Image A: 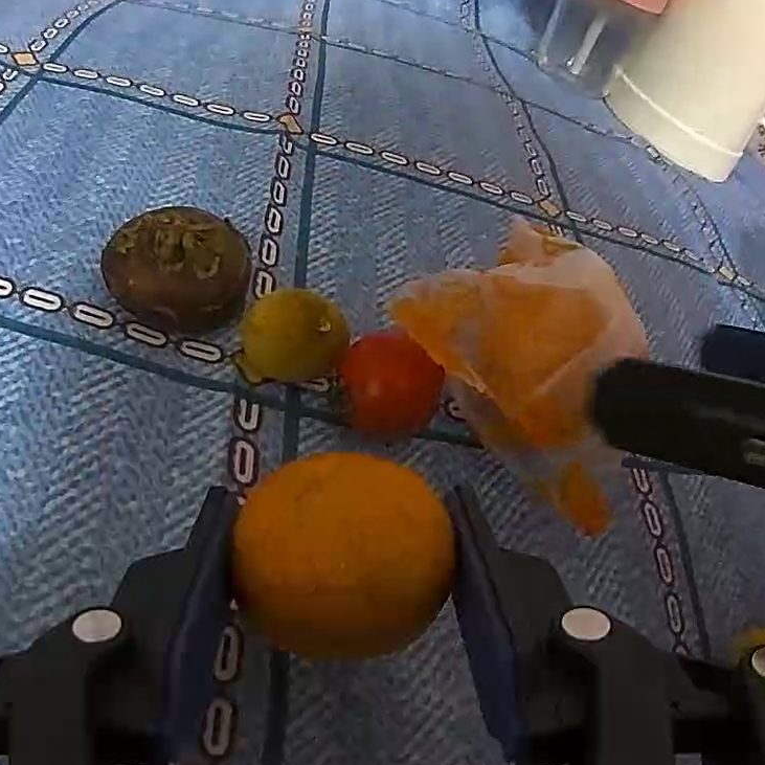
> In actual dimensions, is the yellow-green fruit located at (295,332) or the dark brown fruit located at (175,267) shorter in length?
The yellow-green fruit
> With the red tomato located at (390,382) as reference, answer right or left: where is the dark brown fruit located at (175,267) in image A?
Left
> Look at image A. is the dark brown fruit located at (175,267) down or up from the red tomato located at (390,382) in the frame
Up
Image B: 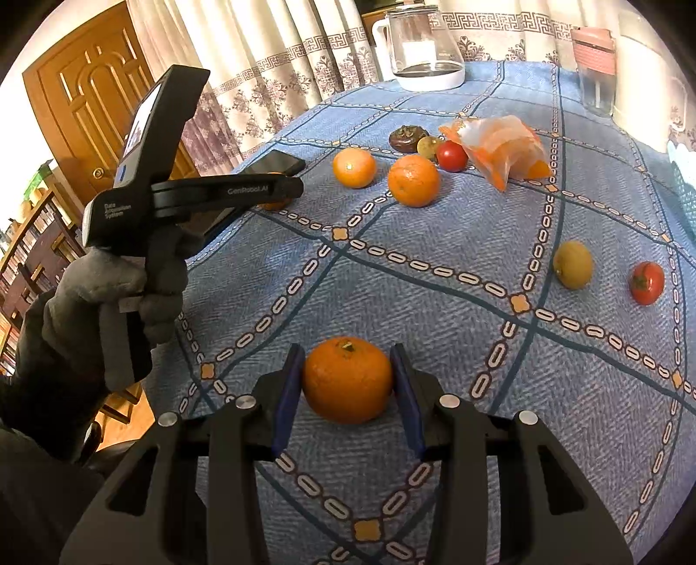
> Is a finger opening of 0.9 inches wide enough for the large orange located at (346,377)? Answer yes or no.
No
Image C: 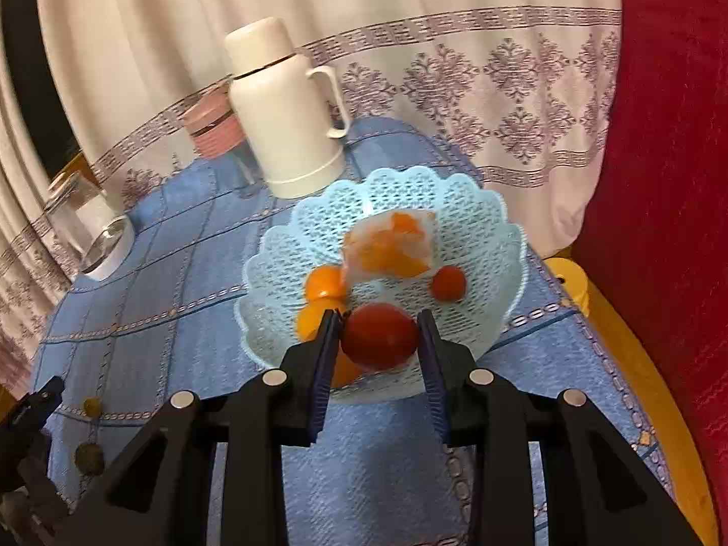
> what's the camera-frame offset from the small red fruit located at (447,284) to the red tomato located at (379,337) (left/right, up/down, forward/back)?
Left: 2.0 inches, then down: 0.1 inches, then back: 4.6 inches
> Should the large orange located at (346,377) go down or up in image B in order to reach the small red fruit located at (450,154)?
Up
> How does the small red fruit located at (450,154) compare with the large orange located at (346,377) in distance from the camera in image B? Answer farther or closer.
Farther
